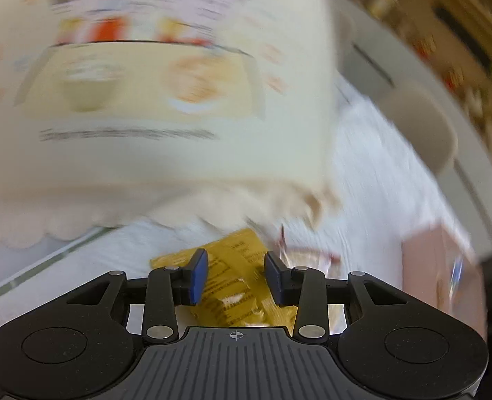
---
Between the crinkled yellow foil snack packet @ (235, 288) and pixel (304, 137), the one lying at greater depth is pixel (304, 137).
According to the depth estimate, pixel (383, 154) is 16 inches from the camera.
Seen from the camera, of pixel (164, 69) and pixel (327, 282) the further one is pixel (164, 69).
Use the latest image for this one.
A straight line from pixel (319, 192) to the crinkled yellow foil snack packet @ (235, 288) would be 6 inches long.
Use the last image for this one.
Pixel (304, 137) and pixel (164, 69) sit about 5 inches from each other.
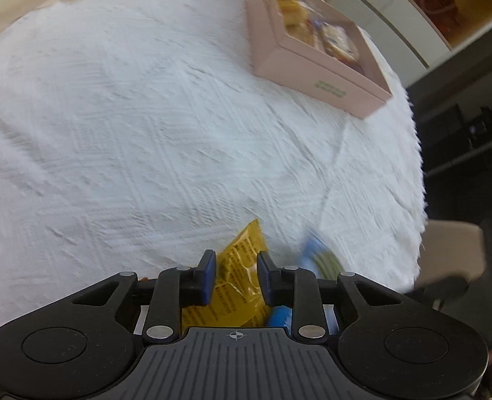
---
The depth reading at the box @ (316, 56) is 10 inches.
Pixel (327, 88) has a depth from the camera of 11 inches.
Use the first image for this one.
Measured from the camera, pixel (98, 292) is 3 inches away.
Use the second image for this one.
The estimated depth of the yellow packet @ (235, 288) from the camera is 5 inches.
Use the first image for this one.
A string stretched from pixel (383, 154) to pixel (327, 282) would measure 15 inches.
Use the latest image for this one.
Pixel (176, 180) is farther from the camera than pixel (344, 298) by 4 inches.
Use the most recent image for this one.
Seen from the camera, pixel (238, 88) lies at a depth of 10 inches.
